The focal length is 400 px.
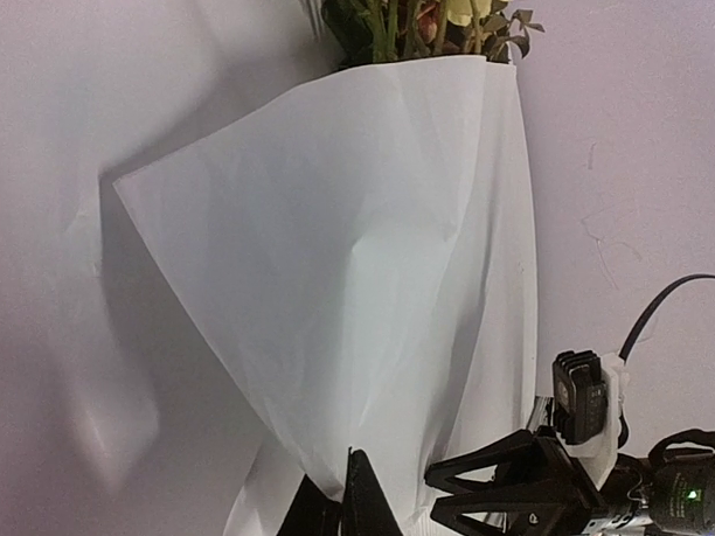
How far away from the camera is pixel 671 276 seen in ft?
1.735

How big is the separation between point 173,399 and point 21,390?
1.77 inches

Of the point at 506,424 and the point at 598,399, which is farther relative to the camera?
the point at 506,424

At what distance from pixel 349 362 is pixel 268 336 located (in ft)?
0.160

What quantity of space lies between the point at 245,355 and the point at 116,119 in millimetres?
81

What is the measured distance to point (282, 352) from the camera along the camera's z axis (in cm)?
13.3

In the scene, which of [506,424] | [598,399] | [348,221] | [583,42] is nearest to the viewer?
[348,221]

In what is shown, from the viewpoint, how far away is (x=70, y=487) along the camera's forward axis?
7.3cm

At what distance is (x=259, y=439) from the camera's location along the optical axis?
0.130m

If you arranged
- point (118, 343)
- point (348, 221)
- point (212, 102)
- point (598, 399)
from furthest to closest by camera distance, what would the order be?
point (598, 399), point (348, 221), point (212, 102), point (118, 343)

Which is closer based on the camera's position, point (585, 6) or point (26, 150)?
point (26, 150)

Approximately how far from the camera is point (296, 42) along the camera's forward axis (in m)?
0.148

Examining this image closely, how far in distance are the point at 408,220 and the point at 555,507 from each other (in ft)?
0.627

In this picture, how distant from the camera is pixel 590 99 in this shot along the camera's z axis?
0.556 metres

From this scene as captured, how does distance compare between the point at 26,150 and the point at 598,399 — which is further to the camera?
the point at 598,399

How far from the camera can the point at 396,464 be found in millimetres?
210

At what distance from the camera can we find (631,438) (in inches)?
23.40

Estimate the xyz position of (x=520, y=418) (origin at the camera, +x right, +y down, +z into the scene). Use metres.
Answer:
(0.253, 0.233, 0.552)

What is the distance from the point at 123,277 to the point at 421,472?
0.224 meters

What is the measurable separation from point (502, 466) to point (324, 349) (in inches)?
7.53

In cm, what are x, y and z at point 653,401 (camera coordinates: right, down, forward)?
(54.7, 24.6, 56.7)

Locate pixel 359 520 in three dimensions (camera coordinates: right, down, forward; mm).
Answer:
(1, 46, 63)

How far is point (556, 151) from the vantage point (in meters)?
0.608
